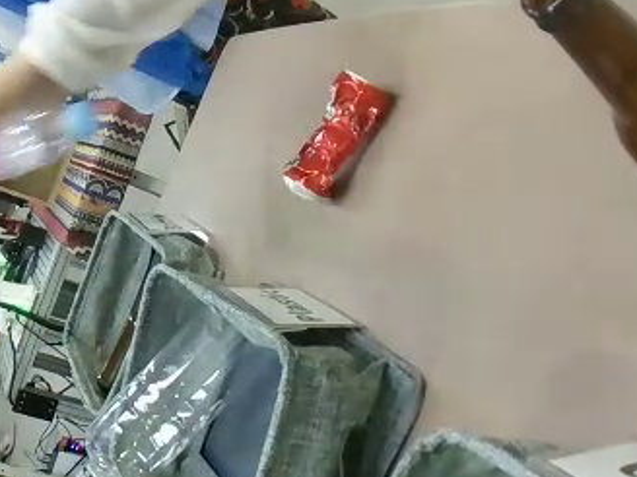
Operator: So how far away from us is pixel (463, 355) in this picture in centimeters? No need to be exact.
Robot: I'd say 46 cm.
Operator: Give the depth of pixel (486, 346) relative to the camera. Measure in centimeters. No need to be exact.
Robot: Roughly 45 cm from the viewpoint.
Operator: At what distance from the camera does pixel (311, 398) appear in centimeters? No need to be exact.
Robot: 43 cm or so.
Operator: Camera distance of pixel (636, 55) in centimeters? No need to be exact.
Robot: It's about 24 cm away.
